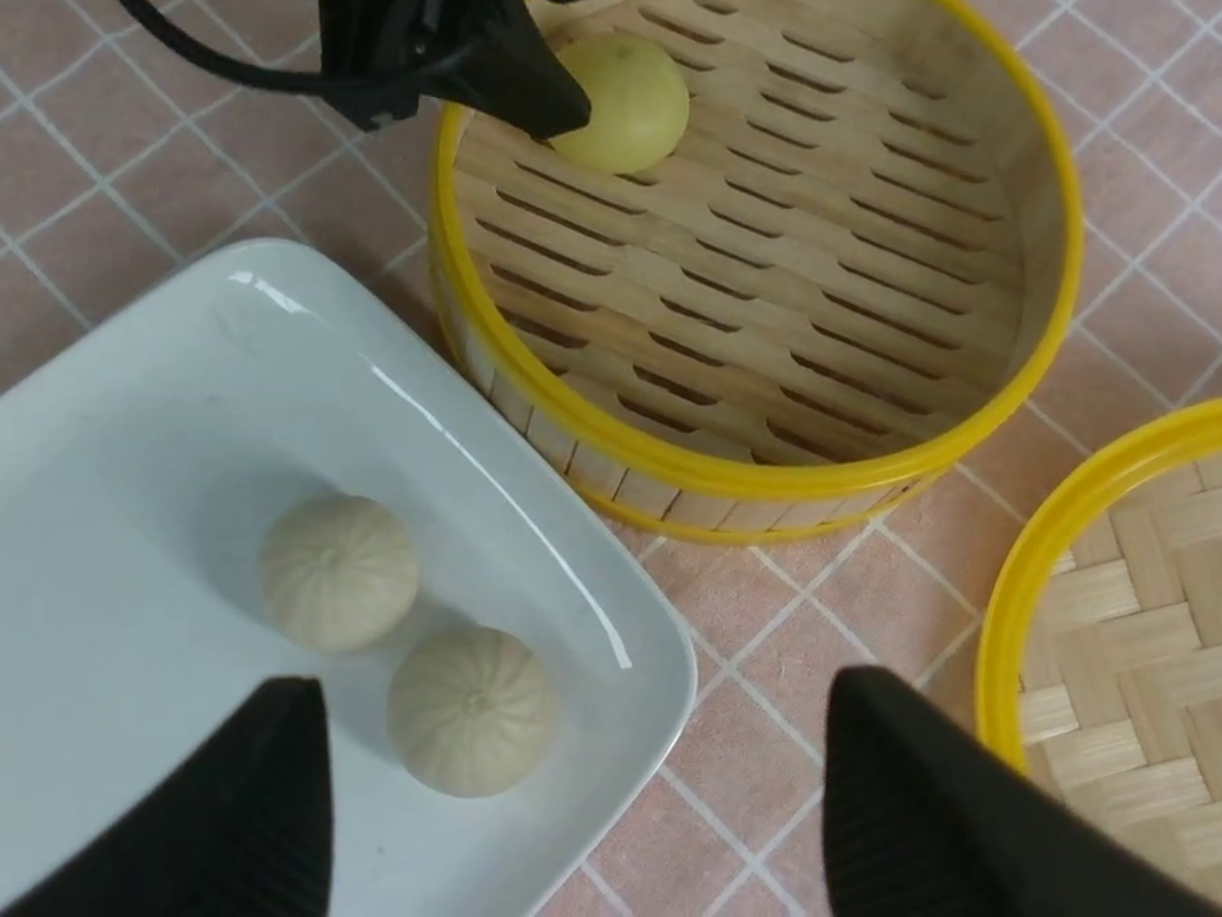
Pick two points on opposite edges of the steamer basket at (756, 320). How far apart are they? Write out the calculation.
Physical size ≈ 22.6 cm
Edge pixels: (535, 445), (968, 11)
Size in pixels = sqrt((968 - 535)^2 + (445 - 11)^2) = 613 px
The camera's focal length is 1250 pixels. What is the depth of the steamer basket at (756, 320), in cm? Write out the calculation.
Distance = focal length * physical size / size in pixels = 1250 * 22.6 / 613 = 46.1 cm
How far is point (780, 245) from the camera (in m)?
0.467
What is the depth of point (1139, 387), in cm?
48.4
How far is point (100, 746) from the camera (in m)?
0.409
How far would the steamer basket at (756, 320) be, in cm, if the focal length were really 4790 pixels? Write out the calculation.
Distance = focal length * physical size / size in pixels = 4790 * 22.6 / 613 = 176.6 cm
